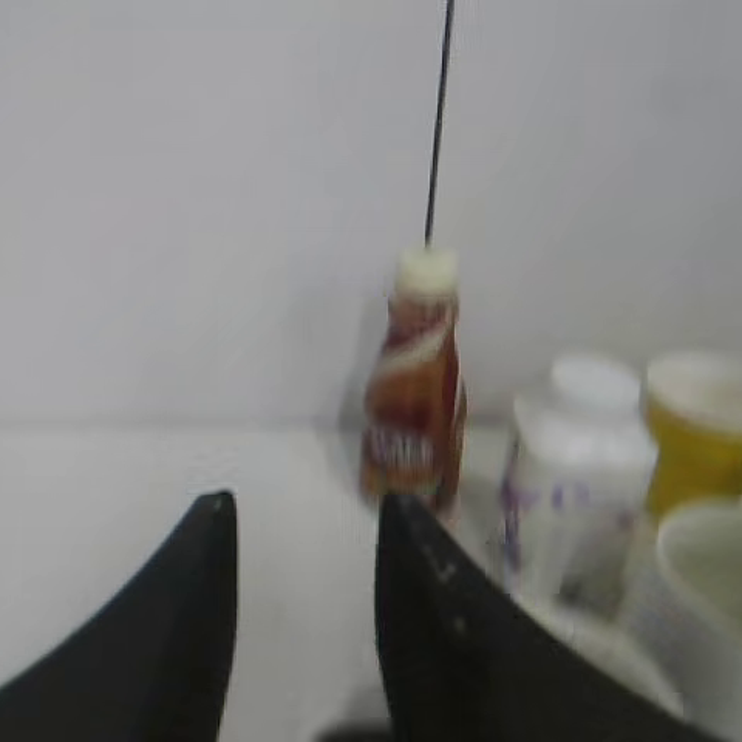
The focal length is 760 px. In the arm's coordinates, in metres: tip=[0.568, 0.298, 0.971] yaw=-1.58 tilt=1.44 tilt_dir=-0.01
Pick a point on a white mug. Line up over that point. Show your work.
White mug: pixel (701, 609)
Where the gripper would land: below the picture
Error right in the picture ≈ 0.146 m
Error up in the picture ≈ 0.103 m
Picture right, in the arm's axes = (cos(yaw), sin(yaw)) = (cos(-1.58), sin(-1.58)) = (-0.009, -1.000)
Picture up, in the arm's axes = (-sin(yaw), cos(yaw)) = (1.000, -0.009)
Move = error right * picture right + error up * picture up = 0.146 * (-0.009, -1.000) + 0.103 * (1.000, -0.009) = (0.102, -0.147) m
New position = tip + move = (0.568, 0.298) + (0.102, -0.147) = (0.670, 0.151) m
Distance to move = sqrt(0.102^2 + (-0.147)^2) = 0.179 m
Lined up already (within 0.02 m)? 0.179 >= 0.02, so no
